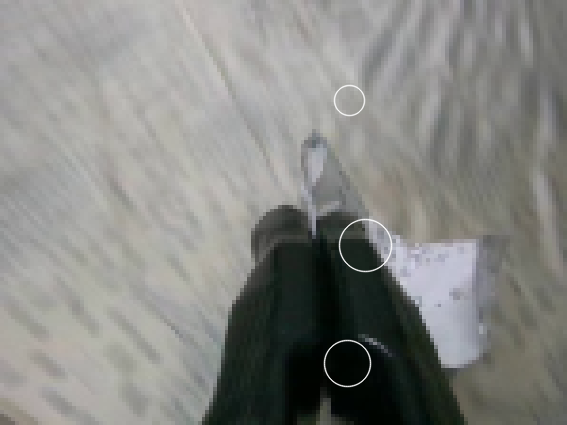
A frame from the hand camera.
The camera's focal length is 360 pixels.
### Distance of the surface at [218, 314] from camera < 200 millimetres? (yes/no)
yes

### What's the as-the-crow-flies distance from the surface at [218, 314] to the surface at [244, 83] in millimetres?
167 millimetres

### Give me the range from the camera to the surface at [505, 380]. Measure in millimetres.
148 millimetres

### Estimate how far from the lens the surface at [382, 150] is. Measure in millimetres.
225 millimetres

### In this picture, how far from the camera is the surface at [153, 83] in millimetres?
246 millimetres

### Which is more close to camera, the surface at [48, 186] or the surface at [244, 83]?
the surface at [48, 186]

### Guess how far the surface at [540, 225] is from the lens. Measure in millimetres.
200 millimetres

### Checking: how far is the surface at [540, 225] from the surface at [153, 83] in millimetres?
257 millimetres

